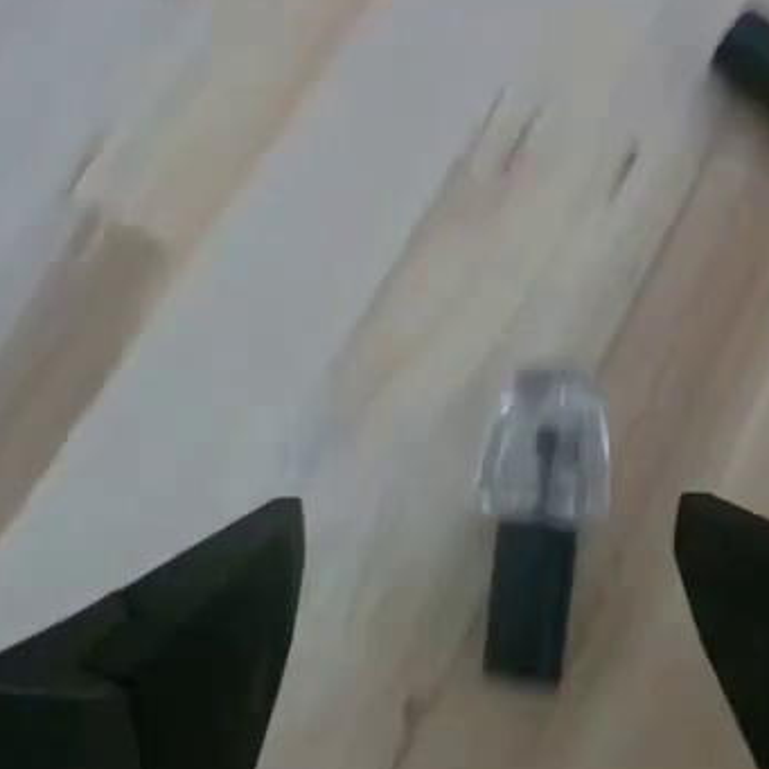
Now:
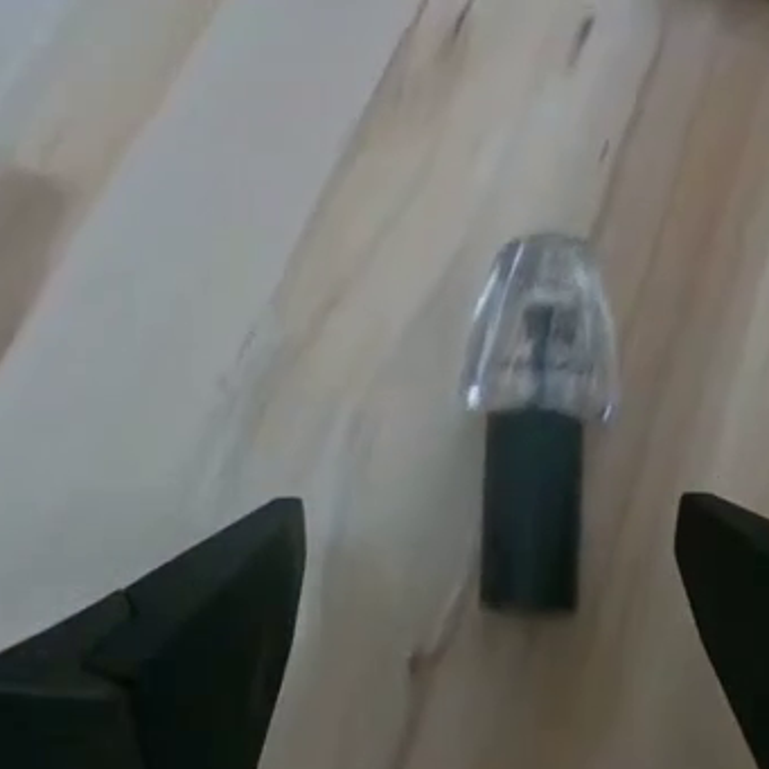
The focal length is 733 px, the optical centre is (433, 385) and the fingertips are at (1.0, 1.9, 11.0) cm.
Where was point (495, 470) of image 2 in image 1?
[500, 566]
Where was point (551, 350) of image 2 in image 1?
[555, 467]
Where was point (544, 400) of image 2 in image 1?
[547, 508]
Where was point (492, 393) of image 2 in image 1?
[503, 500]
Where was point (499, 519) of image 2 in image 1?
[497, 604]
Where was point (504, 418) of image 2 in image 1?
[511, 525]
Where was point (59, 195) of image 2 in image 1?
[156, 253]
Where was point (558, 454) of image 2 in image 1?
[551, 558]
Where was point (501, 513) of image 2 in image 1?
[500, 599]
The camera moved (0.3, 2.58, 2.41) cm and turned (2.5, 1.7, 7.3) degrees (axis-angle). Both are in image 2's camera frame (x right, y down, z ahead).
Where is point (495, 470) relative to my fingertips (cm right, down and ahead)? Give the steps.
Match in image 1: (500, 566)
Lens distortion: small
With the camera's turn undone = (500, 566) rotated by (-2.5, -1.7, -7.3) degrees = (504, 591)
Parallax in y = 591 − 470 = 121 px
Pixels from centre = 591 − 385 = 206 px
Depth = (focal length × move down − pixels from centre × move ahead) ÷ parallax = (733 × 2.58 − 206 × 2.41) ÷ 121 = (1891.14 − 496.46) ÷ 121 = 1394.68 ÷ 121 = 11.5 cm
Right of the camera = (x − centre x) × depth ÷ focal length = (495 − 433) × 11.5 ÷ 733 = 1.0 cm
Down from the camera = (y − centre y) × depth ÷ focal length = (470 − 385) × 11.5 ÷ 733 = 1.3 cm
Offset = (right, down, depth) − fingertips = (1.0, 1.3, 11.5) − (1.0, 1.9, 11.0) = (0.0, -0.6, 0.5) cm
Between the fingers? maybe
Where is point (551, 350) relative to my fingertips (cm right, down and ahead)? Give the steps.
Match in image 1: (555, 467)
Lens distortion: small
With the camera's turn undone = (555, 467) rotated by (-2.5, -1.7, -7.3) degrees = (545, 484)
Parallax in y = 484 − 350 = 134 px
Pixels from centre = 484 − 385 = 99 px
Depth = (focal length × move down − pixels from centre × move ahead) ÷ parallax = (733 × 2.58 − 99 × 2.41) ÷ 134 = (1891.14 − 238.59) ÷ 134 = 1652.55 ÷ 134 = 12.3 cm
Right of the camera = (x − centre x) × depth ÷ focal length = (551 − 433) × 12.3 ÷ 733 = 2.0 cm
Down from the camera = (y − centre y) × depth ÷ focal length = (350 − 385) × 12.3 ÷ 733 = -0.6 cm
Offset = (right, down, depth) − fingertips = (2.0, -0.6, 12.3) − (1.0, 1.9, 11.0) = (1.0, -2.5, 1.3) cm
Between the fingers? no
